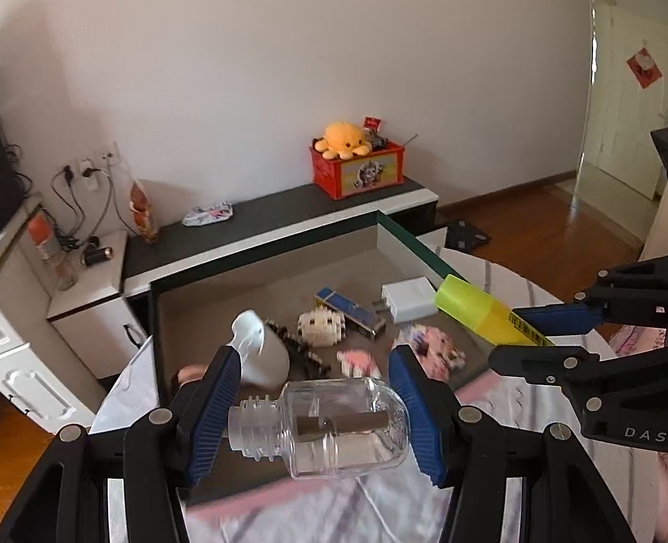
Q: Which is farther away in this picture, pixel [308, 340] or pixel [367, 105]?
A: pixel [367, 105]
Q: Distance of pixel [357, 435] relative to pixel [392, 433]?
A: 1.2 cm
Q: What is the depth value of pixel [428, 253]?
A: 32.7 cm
Q: does pixel [580, 273] sit closer to the lens than pixel [213, 150] does
A: no
Q: What's the z-distance of pixel [357, 435] from the camera?
A: 9.3 cm
Q: distance from camera to pixel [392, 433]?
A: 9.6 cm
